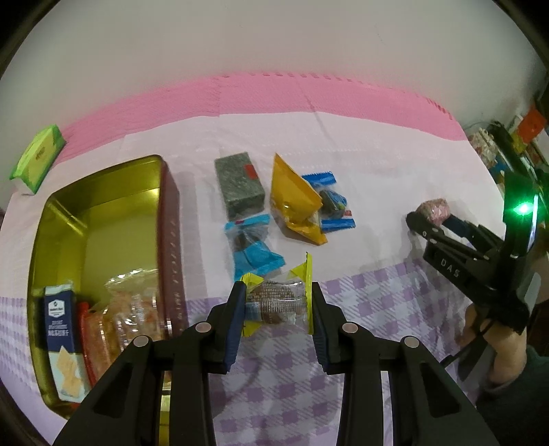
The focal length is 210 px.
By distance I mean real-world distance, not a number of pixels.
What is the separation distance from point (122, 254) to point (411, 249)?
0.949ft

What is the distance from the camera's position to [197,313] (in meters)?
0.15

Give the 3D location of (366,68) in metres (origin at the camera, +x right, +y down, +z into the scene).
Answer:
(0.198, -0.352, 0.322)

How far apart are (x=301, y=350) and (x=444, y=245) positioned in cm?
14.2

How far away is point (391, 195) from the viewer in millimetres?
217

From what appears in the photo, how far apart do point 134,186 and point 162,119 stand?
145mm

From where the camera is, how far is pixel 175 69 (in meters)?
0.27

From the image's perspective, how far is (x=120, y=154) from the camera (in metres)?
0.22

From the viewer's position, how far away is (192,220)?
182 millimetres

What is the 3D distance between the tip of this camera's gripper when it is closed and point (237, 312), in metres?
0.04

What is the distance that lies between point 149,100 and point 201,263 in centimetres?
32.6

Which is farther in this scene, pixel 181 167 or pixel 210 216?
pixel 181 167

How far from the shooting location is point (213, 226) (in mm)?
181

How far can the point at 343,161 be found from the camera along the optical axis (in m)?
0.23

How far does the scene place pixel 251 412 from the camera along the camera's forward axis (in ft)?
0.39

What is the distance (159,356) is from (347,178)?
0.748 feet

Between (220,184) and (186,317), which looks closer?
(186,317)

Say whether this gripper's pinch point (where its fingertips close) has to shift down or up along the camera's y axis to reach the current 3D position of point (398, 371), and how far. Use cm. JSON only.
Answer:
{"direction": "down", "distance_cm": 1.8}

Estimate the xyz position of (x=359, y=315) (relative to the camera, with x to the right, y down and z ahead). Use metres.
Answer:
(0.070, 0.069, 0.156)

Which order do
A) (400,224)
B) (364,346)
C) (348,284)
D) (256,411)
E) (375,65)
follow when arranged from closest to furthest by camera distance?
(364,346), (256,411), (348,284), (400,224), (375,65)

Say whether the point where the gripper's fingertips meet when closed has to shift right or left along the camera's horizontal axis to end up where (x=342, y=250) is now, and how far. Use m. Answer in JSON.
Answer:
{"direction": "right", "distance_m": 0.060}

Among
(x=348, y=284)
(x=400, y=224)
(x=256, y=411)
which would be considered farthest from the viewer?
(x=400, y=224)

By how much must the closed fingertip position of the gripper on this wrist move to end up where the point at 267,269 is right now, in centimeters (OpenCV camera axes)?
(-0.5, -0.7, 2.3)

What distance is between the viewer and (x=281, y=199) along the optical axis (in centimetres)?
16.8

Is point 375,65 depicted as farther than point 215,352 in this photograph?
Yes

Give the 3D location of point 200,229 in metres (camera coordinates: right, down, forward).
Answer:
(-0.066, -0.002, 0.179)

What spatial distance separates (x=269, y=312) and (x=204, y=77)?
1.339 ft
